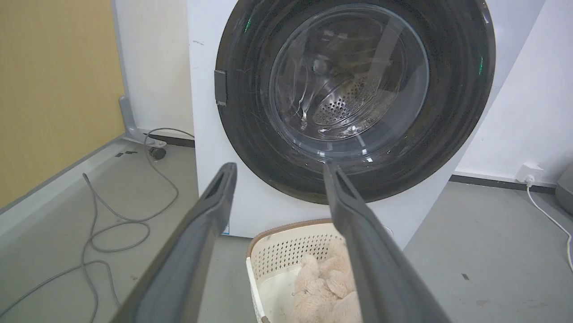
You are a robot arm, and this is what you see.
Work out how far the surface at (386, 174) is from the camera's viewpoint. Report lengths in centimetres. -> It's about 48.0 cm away.
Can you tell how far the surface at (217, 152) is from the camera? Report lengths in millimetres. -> The depth is 501 mm.
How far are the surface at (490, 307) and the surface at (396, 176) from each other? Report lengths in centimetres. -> Approximately 51.5 cm.
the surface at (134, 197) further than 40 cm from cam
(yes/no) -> Yes
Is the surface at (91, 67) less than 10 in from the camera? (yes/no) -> No
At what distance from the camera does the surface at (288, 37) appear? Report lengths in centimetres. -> Roughly 39.0 cm.
